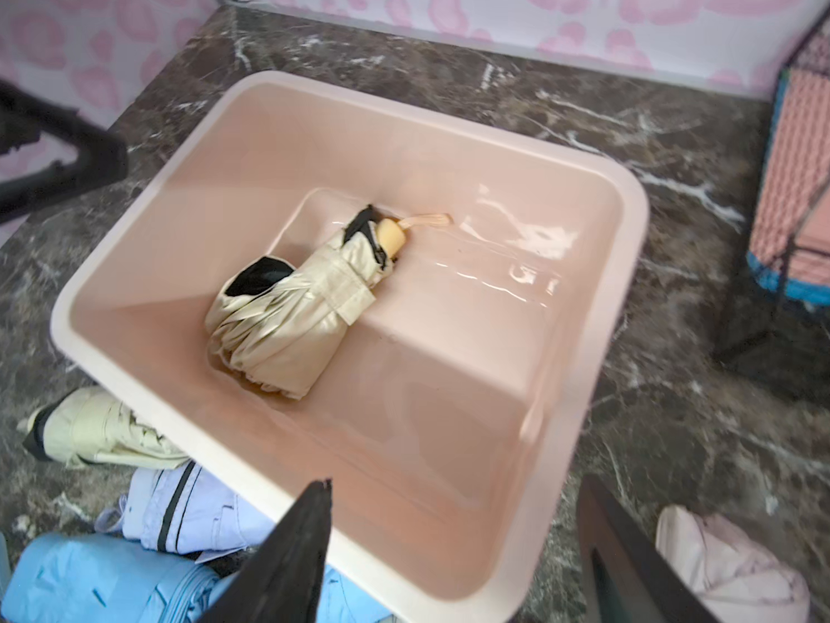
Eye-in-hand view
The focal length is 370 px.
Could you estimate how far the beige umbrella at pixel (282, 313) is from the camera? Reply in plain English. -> The beige umbrella at pixel (282, 313) appears at a camera distance of 27.3 cm.
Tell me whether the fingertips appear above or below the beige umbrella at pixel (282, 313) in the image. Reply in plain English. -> In the image, the fingertips are below the beige umbrella at pixel (282, 313).
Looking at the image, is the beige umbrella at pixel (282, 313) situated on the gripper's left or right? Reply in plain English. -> In the photo, the beige umbrella at pixel (282, 313) is found to the left of the gripper.
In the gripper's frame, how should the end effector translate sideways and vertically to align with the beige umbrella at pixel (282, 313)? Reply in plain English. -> To line the gripper up with the beige umbrella at pixel (282, 313) in its own frame, it should move 11.6 cm to the left and 4.8 cm down.
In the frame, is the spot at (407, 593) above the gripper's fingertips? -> No.
